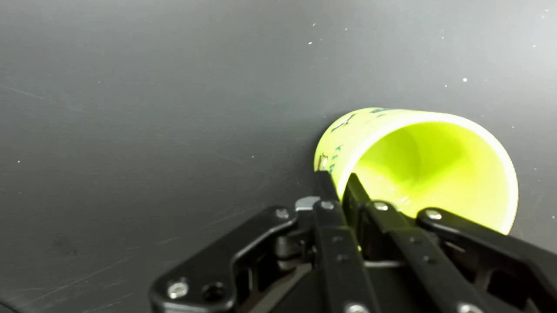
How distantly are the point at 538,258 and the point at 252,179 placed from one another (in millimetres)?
188

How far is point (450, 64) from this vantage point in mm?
242

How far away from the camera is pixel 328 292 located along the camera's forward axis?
74mm

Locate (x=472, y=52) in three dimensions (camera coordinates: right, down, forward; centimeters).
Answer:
(14.5, -8.0, 24.1)

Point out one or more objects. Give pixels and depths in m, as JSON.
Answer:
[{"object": "mug", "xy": [418, 173], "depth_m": 0.229}]

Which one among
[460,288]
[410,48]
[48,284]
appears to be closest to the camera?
[460,288]

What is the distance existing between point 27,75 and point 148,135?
0.097 metres

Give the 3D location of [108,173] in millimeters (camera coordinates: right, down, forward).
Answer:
(-136, 12, 252)

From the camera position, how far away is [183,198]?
25.6 centimetres

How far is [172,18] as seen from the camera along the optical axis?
23.3cm

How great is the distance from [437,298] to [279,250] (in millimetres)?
58

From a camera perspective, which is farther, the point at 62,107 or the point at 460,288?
the point at 62,107

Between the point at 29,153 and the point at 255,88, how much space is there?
0.600ft

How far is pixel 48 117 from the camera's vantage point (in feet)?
0.799

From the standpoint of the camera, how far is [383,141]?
0.236m

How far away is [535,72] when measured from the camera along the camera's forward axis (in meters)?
0.245

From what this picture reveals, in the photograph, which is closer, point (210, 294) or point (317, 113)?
point (210, 294)

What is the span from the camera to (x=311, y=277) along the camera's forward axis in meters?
0.090
